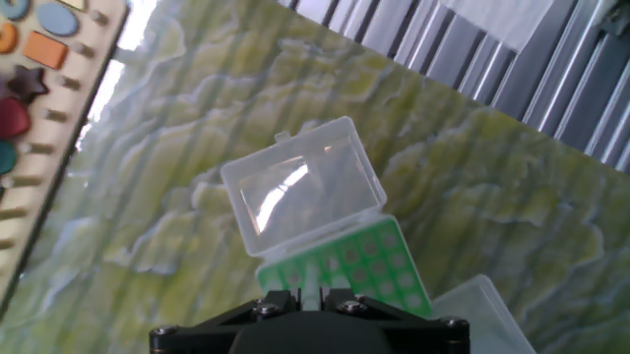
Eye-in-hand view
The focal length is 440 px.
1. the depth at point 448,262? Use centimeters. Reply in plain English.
Looking through the camera, point 448,262 is about 49.6 cm away.
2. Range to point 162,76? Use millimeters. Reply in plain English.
Point 162,76 appears at a camera distance of 487 mm.
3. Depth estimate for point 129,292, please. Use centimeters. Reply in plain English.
The camera is separated from point 129,292 by 49.6 cm.
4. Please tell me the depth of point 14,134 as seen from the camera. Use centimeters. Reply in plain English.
Along the camera's viewing axis, point 14,134 is 47.1 cm out.
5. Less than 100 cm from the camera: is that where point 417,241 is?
yes
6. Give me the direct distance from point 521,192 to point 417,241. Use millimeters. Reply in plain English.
The segment joining point 521,192 and point 417,241 has a length of 126 mm.
